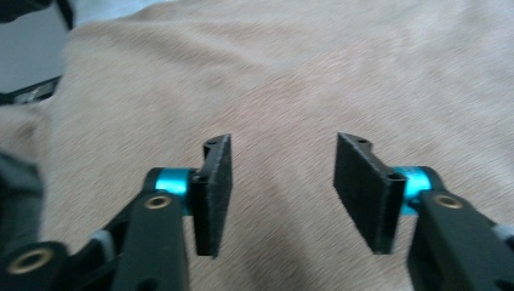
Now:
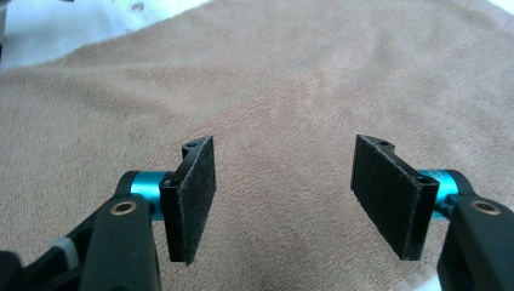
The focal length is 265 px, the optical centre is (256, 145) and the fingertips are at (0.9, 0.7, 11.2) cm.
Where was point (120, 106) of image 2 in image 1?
[195, 57]
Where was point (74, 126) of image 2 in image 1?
[150, 74]
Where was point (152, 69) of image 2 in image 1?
[225, 24]
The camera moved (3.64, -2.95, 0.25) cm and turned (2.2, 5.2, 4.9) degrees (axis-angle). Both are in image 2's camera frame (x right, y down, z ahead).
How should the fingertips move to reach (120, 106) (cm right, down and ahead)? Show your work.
Match in image 1: (195, 57)
Lens distortion: small
Corrected for the turn = (195, 57) rotated by (-2.2, -5.2, -4.9) degrees = (163, 73)
Shift in x = 163 - 120 = 43 px
Pixels from centre = 163 - 256 = -93 px
Depth = (focal length * move right - pixels from centre * move ahead) / shift = (265 * 3.64 - (-93) * 0.25) / 43 = (964.6 - (-23.25)) / 43 = 987.85 / 43 = 23.0 cm
Right of the camera = (x - centre x) * depth / focal length = (120 - 256) * 23.0 / 265 = -11.8 cm
Down from the camera = (y - centre y) * depth / focal length = (106 - 145) * 23.0 / 265 = -3.4 cm
From the fingertips = (right, down, depth) - fingertips = (-11.8, -3.4, 23.0) - (0.9, 0.7, 11.2) = (-12.7, -4.1, 11.8) cm
Between the fingers? no
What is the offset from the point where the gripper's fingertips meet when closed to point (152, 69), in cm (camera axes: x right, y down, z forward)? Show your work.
Match in image 1: (225, 24)
Lens distortion: small
Corrected for the turn = (225, 24) rotated by (-2.2, -5.2, -4.9) degrees = (191, 38)
Shift in x = 191 - 152 = 39 px
Pixels from centre = 191 - 256 = -65 px
Depth = (focal length * move right - pixels from centre * move ahead) / shift = (265 * 3.64 - (-65) * 0.25) / 39 = (964.6 - (-16.25)) / 39 = 980.85 / 39 = 25.2 cm
Right of the camera = (x - centre x) * depth / focal length = (152 - 256) * 25.2 / 265 = -9.9 cm
Down from the camera = (y - centre y) * depth / focal length = (69 - 145) * 25.2 / 265 = -7.2 cm
From the fingertips = (right, down, depth) - fingertips = (-9.9, -7.2, 25.2) - (0.9, 0.7, 11.2) = (-10.8, -7.9, 14.0) cm
Between the fingers? no
